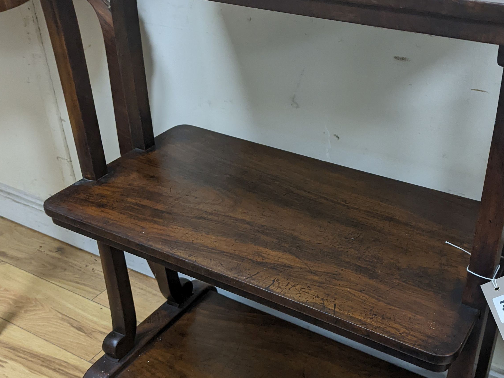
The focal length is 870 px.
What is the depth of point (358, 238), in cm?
113.6
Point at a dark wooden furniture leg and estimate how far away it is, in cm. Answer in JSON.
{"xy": [467, 362], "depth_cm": 105.5}
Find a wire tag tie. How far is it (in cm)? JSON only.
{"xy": [477, 274], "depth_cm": 100.0}
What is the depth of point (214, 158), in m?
1.33
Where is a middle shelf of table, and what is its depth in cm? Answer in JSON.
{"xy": [293, 235], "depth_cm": 114.0}
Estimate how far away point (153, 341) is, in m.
1.49
